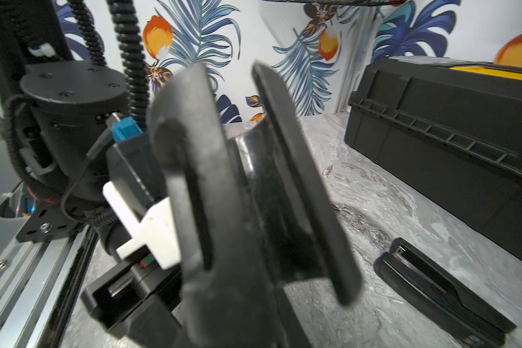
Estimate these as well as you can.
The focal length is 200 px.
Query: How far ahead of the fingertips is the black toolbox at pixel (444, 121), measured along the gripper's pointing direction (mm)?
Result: 256 millimeters.
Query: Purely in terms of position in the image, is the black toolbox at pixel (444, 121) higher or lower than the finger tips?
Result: Higher.
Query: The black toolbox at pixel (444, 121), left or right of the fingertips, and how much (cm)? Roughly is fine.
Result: 31 centimeters right.
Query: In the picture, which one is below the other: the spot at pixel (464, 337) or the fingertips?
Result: The spot at pixel (464, 337).
